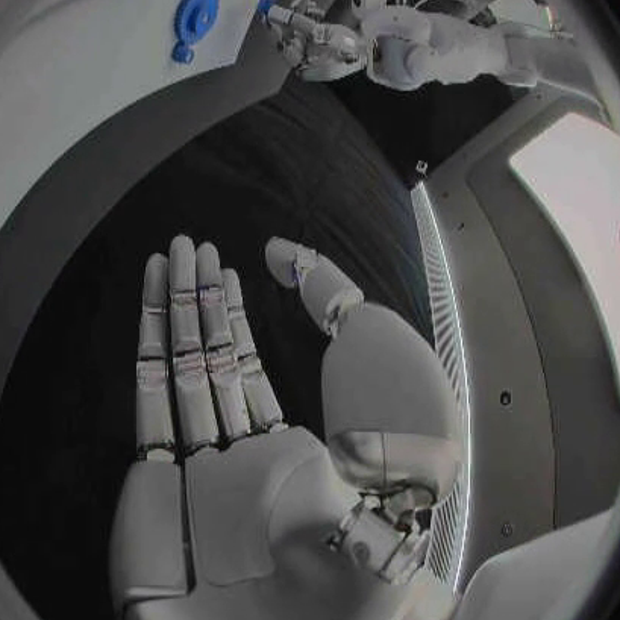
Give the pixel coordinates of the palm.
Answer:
(219, 450)

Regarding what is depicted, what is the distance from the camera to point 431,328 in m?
1.692

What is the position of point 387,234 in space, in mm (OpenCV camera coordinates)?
(642, -496, 1577)

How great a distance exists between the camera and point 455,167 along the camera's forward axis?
217.0 cm

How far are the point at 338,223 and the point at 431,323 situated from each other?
1.242 m

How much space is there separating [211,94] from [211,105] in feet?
0.091

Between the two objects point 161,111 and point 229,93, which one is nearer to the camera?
point 161,111

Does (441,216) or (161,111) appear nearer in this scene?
(161,111)

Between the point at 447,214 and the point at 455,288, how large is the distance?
92.0 cm

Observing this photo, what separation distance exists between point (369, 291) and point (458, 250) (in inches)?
55.19

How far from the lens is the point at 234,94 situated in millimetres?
328

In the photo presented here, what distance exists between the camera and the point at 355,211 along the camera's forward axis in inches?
51.67

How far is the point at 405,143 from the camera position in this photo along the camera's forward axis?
8.071ft

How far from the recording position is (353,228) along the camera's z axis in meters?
1.227

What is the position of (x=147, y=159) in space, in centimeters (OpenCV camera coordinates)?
(-23.4, -18.0, 20.6)

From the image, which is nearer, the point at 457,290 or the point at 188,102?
the point at 188,102

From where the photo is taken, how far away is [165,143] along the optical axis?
0.226 m

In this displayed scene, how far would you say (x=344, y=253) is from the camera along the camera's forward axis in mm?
1073
